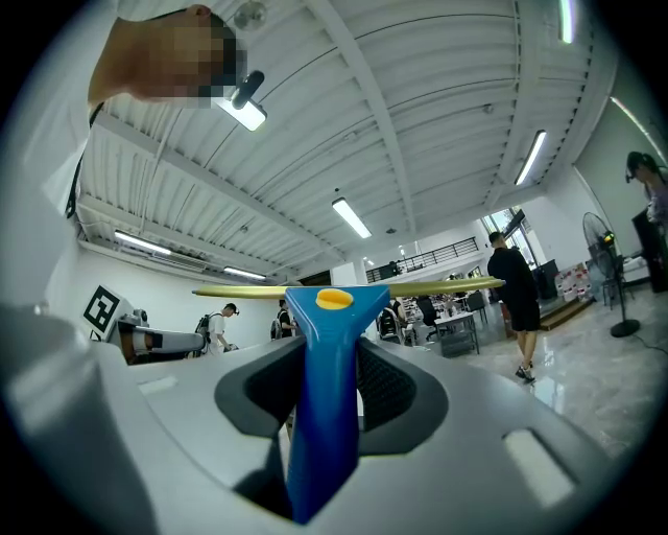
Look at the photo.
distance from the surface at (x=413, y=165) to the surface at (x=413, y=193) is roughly 63 cm
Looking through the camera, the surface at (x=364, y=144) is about 153 cm away.
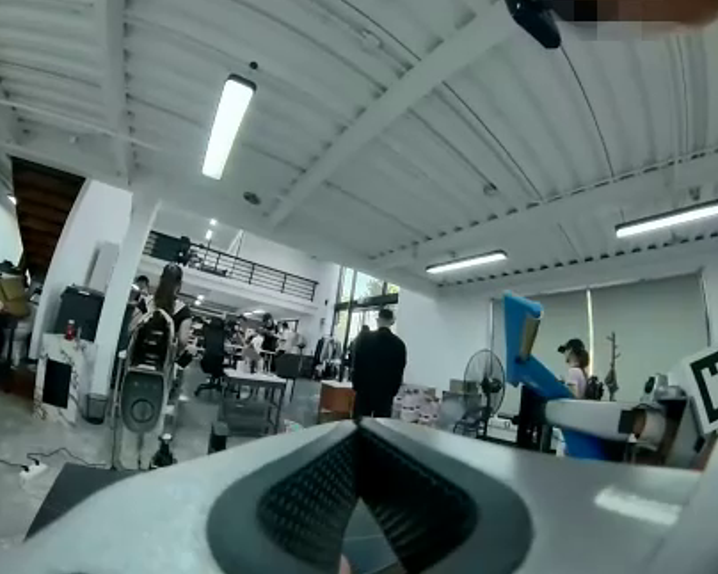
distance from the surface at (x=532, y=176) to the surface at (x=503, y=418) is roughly 395 cm
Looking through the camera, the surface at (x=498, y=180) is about 229 cm away.
